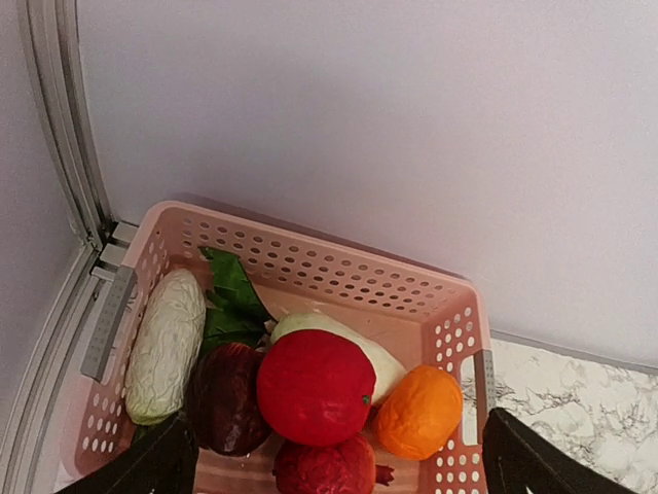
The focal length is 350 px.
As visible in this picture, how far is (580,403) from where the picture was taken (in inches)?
14.82

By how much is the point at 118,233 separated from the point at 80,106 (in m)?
0.151

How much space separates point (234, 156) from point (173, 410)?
0.191 meters

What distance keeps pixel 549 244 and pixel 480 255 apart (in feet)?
0.223

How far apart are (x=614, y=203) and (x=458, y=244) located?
149 mm

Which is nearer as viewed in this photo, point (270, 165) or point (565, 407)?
point (270, 165)

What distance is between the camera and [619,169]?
7.93 inches

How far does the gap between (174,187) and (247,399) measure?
19.0cm

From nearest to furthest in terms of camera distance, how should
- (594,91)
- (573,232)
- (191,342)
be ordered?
(594,91), (191,342), (573,232)

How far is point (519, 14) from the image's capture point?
14.1cm

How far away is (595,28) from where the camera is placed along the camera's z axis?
132 mm

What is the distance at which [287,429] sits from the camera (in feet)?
0.627

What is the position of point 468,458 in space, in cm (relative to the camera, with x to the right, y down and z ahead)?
(10.7, 16.4, 23.2)

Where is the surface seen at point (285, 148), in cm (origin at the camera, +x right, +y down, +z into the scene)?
(-3.6, -7.5, 23.9)

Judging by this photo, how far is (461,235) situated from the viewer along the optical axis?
28.4cm

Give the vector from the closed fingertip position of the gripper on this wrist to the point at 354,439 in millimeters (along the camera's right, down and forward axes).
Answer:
(12, 76, 124)

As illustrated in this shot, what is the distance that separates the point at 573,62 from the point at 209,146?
0.257 metres

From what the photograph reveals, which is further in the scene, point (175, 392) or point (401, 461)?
point (401, 461)

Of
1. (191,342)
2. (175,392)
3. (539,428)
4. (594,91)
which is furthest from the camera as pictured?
(539,428)

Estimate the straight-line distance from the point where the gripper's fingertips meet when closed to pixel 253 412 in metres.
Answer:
0.134

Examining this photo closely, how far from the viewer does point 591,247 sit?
271 mm

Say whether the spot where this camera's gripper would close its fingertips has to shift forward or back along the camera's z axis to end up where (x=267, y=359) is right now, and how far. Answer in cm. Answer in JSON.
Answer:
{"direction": "forward", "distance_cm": 11.1}

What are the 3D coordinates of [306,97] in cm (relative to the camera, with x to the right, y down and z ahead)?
(-1.8, -9.9, 20.5)

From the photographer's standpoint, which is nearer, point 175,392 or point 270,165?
point 175,392

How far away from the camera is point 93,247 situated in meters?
0.309

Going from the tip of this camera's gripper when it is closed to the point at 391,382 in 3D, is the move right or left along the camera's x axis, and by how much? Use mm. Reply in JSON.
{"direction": "right", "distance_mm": 43}

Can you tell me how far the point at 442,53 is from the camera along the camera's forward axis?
16.9 centimetres
